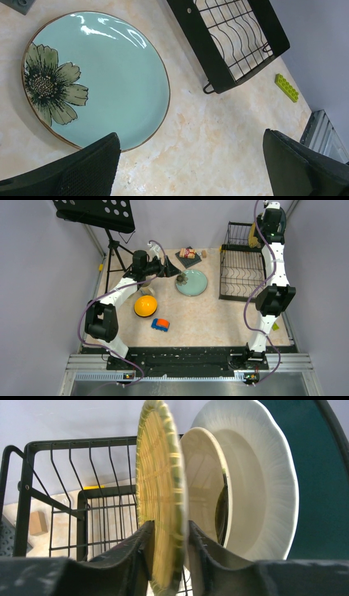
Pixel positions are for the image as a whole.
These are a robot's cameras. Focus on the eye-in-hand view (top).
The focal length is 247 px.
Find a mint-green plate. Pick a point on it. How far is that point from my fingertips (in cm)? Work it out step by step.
Where the fingertips would meet: pixel (194, 136), depth ≈ 14.9 cm
Mint-green plate: pixel (114, 82), depth ≈ 35.6 cm
Ahead = object depth − fingertip depth = 35.6 − 14.9 = 20.7 cm
Right of the fingertips ≈ -11.6 cm
Down from the fingertips ≈ -5.2 cm
Total distance = √(ahead² + right² + down²) = √(20.7² + (-11.6)² + (-5.2)²) = 24.3 cm
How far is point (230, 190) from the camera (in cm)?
45.8
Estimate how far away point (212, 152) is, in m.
0.453
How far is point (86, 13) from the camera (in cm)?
33.6
